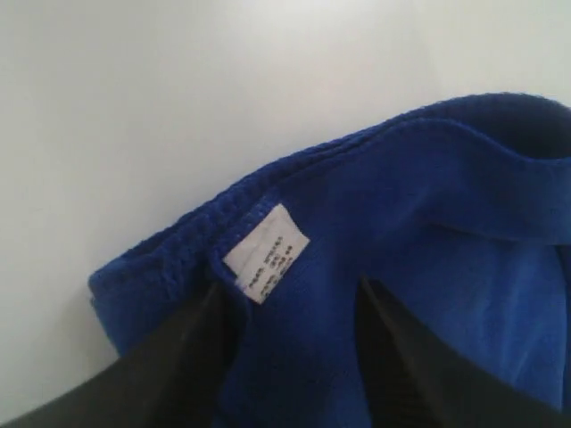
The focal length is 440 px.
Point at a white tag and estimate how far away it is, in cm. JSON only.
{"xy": [267, 253], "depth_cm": 13.1}
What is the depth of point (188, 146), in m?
0.151
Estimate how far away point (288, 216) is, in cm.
13.6
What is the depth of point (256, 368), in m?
0.132
